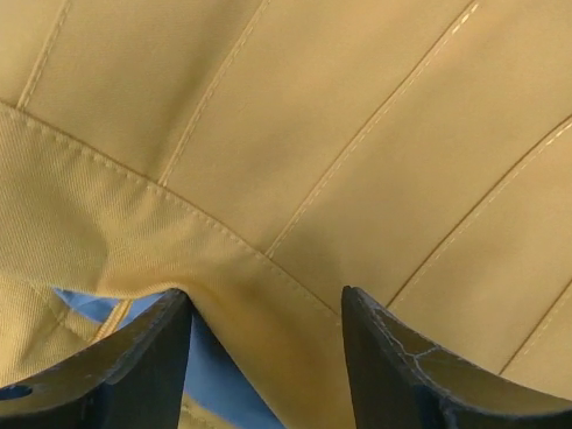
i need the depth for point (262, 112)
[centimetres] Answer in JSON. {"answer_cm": 15}
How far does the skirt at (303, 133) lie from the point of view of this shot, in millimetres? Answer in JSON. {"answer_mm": 157}
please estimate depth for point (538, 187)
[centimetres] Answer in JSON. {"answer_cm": 18}
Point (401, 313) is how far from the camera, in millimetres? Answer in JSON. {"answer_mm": 172}
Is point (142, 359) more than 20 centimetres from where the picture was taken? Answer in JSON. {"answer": false}
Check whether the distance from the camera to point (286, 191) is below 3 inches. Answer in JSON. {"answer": false}
